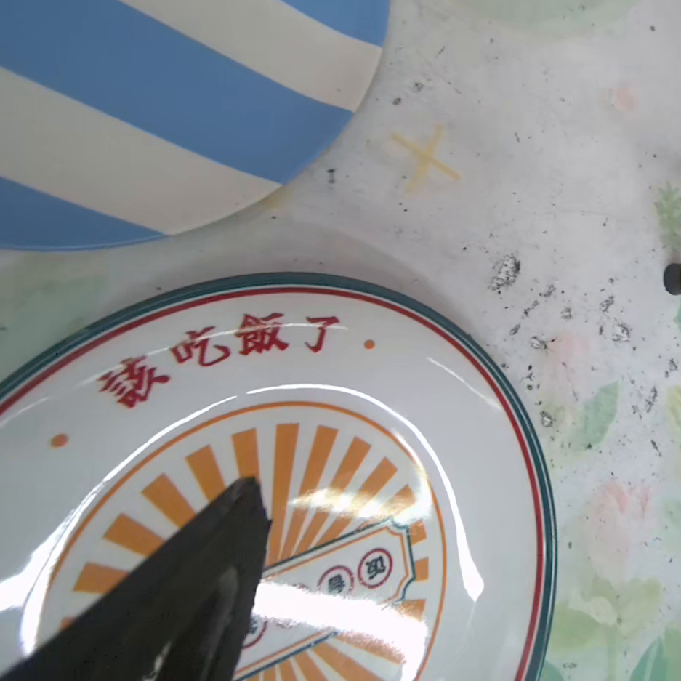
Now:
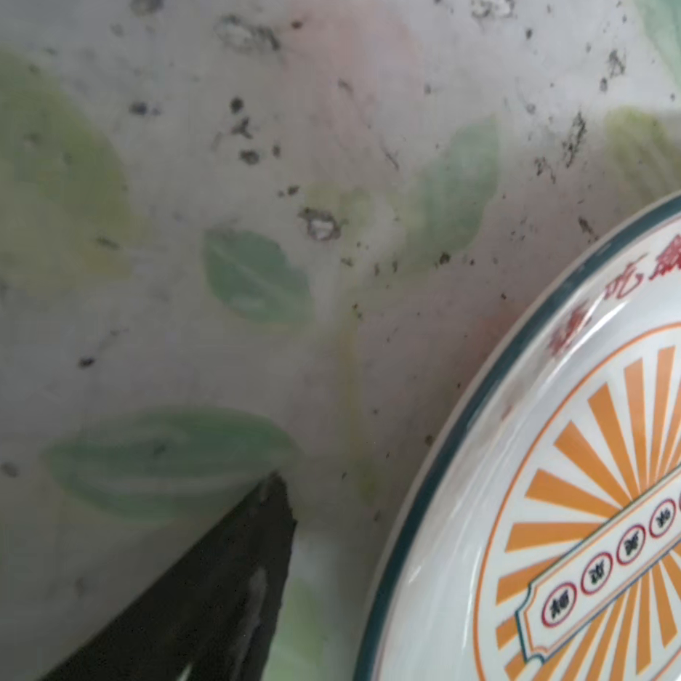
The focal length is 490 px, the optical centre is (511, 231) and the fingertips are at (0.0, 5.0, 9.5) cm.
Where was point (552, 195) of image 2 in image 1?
[639, 425]
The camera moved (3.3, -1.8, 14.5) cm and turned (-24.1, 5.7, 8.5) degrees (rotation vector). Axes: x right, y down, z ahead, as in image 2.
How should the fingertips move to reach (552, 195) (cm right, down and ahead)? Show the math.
In image 1: (639, 425)
Lens distortion: small
Without the rotation = (639, 425) rotated by (24.1, -5.7, -8.5) degrees = (592, 193)
Disparity in x = 592 - 552 = 40 px
Pixels from centre = 592 - 511 = 81 px
Depth = (focal length · move right - pixels from centre · move ahead) / disparity = (490 · 3.3 - 81 · 14.5) / 40 = (1617 - 1174.5) / 40 = 442.5 / 40 = 11.1 cm
Right of the camera = (x - centre x) · depth / focal length = (552 - 511) · 11.1 / 490 = 0.9 cm
Down from the camera = (y - centre y) · depth / focal length = (195 - 231) · 11.1 / 490 = -0.8 cm
Offset = (right, down, depth) - fingertips = (0.9, -0.8, 11.1) - (0.0, 5.0, 9.5) = (0.9, -5.8, 1.6) cm
Between the fingers? no
